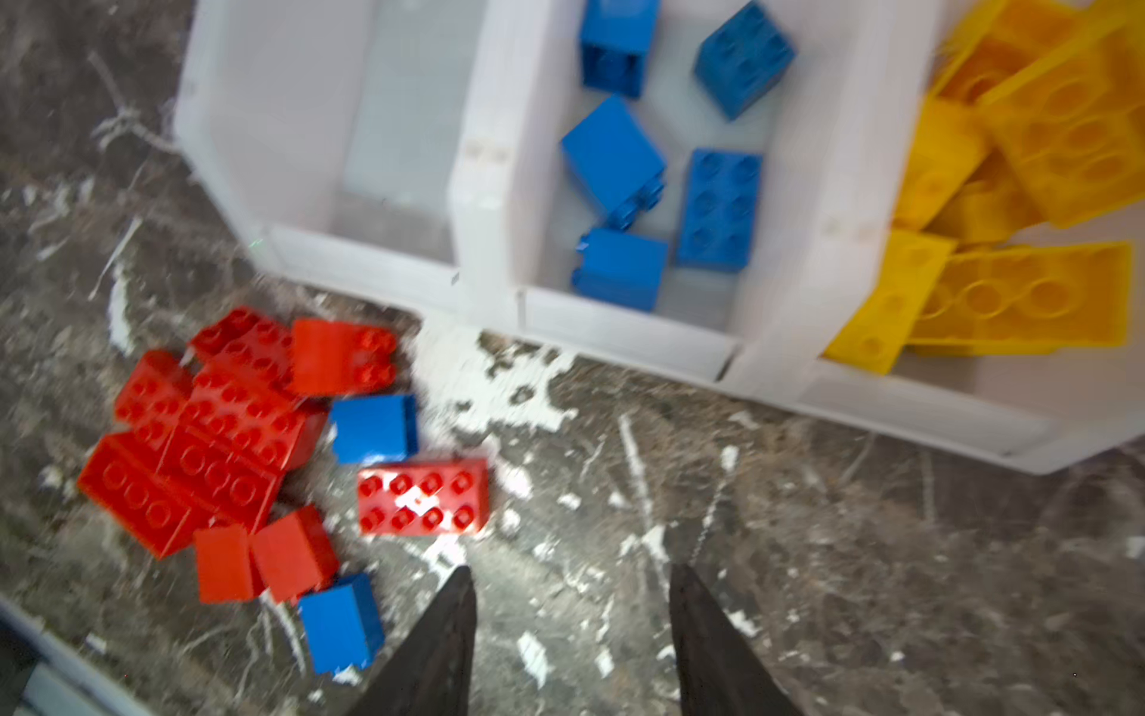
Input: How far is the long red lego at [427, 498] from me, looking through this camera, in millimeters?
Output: 203 millimeters
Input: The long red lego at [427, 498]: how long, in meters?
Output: 0.067 meters
